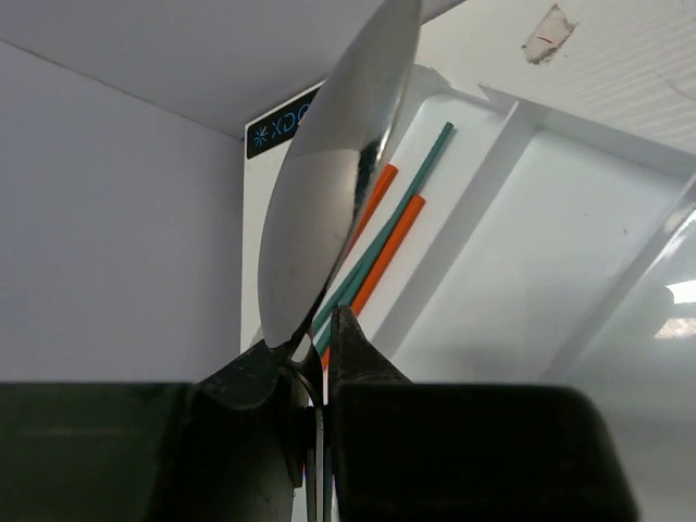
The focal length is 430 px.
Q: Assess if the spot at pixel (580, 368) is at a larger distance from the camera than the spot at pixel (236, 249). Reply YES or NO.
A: NO
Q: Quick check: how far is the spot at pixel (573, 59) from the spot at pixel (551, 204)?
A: around 7.8 cm
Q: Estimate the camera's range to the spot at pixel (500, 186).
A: around 22.8 cm
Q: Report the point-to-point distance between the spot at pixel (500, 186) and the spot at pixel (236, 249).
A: around 26.8 cm
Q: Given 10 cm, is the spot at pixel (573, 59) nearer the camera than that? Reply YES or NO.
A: NO
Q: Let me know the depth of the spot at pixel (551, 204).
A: around 21.1 cm
